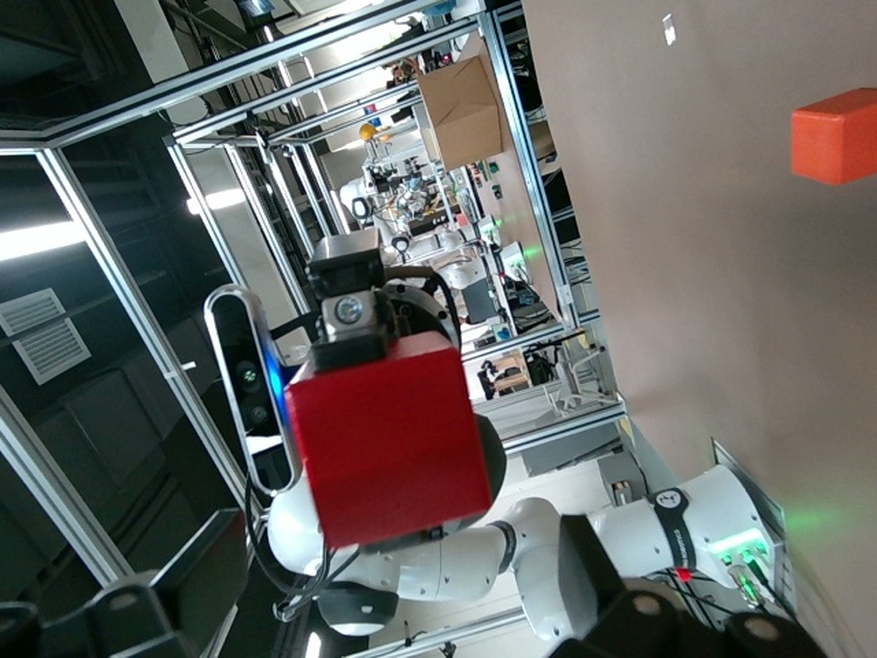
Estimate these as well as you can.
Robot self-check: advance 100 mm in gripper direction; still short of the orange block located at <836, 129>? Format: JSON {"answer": true}
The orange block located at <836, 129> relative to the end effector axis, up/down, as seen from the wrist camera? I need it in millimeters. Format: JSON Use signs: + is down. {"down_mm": -175}
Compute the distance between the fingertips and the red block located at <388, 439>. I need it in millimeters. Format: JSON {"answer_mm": 32}
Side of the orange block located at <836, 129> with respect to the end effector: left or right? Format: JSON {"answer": "right"}
